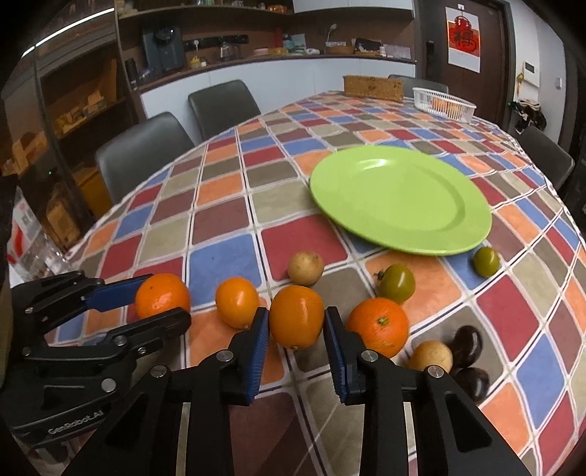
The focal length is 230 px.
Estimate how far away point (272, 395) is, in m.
0.12
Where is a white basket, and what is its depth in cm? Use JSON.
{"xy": [443, 103], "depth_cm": 50.1}
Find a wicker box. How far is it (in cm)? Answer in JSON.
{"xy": [373, 87], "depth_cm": 69.7}
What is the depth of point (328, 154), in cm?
33.6
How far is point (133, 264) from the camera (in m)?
0.21
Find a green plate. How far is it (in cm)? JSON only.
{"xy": [399, 197], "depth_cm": 23.4}
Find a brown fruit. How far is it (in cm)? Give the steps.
Position in the image: (306, 268)
Endpoints: (288, 265), (323, 272)
Size in the image = √((323 − 288)² + (272 − 265)²) = 36 px
Actual size ≈ 2.6 cm
Depth = focal length × actual size / size in the image = 230 × 2.6 / 36 = 16.6 cm
